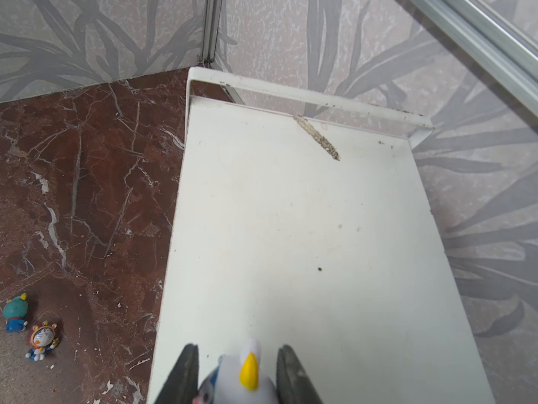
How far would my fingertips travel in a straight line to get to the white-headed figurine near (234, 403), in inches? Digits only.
0.8

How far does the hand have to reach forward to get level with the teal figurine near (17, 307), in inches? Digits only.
8.8

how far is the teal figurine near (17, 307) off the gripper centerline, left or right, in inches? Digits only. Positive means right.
-12.6

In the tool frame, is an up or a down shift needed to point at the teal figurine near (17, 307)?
down

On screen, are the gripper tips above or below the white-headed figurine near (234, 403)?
above

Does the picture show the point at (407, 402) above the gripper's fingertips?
no

